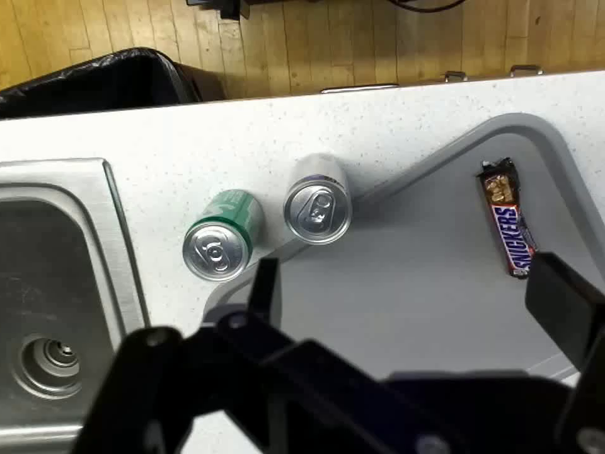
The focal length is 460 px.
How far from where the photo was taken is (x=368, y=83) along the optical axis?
1.25 metres

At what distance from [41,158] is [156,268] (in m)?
0.16

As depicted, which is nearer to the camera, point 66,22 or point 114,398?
point 114,398

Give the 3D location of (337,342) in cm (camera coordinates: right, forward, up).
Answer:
(4.0, 52.0, -13.0)

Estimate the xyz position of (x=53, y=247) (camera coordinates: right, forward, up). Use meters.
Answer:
(-0.336, 0.635, -0.028)

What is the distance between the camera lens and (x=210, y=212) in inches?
15.41

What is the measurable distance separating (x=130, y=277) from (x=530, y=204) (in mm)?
426

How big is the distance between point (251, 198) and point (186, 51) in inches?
36.92

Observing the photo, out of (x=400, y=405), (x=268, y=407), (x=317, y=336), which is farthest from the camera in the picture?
(x=317, y=336)

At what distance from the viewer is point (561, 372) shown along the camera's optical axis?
1.685 ft

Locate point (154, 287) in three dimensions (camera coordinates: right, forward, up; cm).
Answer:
(-16.0, 50.7, -6.5)

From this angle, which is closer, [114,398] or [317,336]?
[114,398]

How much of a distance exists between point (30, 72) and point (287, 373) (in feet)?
4.79

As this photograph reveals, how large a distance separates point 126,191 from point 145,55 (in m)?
0.39

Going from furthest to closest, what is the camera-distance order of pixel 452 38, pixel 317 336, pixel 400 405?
pixel 452 38 > pixel 317 336 > pixel 400 405

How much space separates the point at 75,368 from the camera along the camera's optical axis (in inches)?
28.63

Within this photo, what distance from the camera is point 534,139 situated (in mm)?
438

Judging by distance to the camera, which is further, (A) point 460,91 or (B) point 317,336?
(B) point 317,336

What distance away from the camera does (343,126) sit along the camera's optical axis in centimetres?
44.3

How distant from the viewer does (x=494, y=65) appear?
4.007 feet

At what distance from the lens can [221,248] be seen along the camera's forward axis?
0.38 meters

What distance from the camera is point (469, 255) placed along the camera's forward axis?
0.48m

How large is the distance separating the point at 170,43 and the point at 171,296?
3.093 ft
